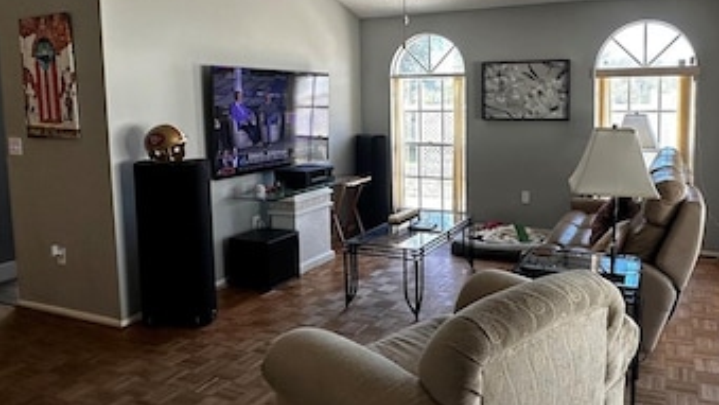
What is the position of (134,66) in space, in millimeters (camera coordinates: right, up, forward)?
(-1414, 895, 3734)

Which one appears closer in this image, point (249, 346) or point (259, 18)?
point (249, 346)

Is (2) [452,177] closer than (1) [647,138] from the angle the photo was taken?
No

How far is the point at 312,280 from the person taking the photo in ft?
15.1

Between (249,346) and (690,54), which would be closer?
(249,346)

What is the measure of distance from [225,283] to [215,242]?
1.10ft

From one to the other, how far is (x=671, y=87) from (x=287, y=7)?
3.68 metres

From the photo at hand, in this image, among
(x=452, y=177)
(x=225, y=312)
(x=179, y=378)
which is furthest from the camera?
(x=452, y=177)

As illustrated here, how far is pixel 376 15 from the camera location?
6159mm

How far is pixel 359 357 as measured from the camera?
1.71 metres

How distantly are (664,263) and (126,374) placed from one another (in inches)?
113

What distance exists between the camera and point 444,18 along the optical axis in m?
5.80

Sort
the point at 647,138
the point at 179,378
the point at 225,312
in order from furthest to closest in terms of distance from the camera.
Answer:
the point at 647,138 → the point at 225,312 → the point at 179,378

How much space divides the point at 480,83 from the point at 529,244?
191 cm

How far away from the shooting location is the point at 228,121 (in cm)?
440

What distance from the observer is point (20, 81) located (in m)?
3.96

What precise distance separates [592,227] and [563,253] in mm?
983

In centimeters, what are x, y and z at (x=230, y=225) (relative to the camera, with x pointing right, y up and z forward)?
(-98, -16, 462)

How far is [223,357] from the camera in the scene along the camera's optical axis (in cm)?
337

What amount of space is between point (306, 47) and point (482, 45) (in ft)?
6.04

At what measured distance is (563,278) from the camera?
1568mm

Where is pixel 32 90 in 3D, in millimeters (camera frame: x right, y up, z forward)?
(-2086, 759, 3892)

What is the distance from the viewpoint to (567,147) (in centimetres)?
534
